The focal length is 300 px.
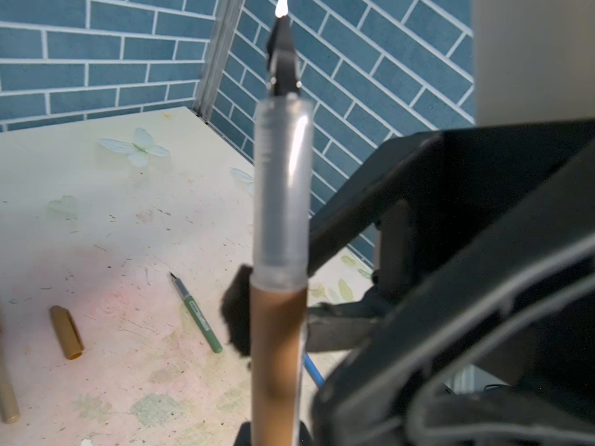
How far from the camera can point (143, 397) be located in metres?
0.282

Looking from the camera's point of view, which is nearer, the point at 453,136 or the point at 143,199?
the point at 453,136

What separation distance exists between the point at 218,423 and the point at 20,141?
0.465 meters

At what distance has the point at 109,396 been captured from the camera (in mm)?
267

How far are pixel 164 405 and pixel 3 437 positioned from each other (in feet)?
0.434

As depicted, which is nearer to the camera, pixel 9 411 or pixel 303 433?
pixel 303 433

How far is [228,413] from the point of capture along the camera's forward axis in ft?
1.032

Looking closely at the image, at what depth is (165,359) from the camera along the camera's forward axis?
1.045ft

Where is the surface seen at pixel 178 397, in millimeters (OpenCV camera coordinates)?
(-132, 180, 298)

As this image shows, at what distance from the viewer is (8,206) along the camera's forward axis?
344 millimetres

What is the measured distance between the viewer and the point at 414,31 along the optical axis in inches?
22.06

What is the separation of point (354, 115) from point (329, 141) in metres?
0.071

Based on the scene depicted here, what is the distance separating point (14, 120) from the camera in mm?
426

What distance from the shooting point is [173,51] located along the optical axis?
2.019 feet

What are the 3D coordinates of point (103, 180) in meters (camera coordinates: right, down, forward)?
(-0.303, -0.060, 0.448)

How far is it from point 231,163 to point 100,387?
0.478 meters

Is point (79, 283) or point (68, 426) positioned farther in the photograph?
point (79, 283)

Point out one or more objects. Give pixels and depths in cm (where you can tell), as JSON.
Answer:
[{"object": "orange-brown pen", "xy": [278, 339]}, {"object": "amber-brown cap", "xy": [67, 333], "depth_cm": 27.8}]
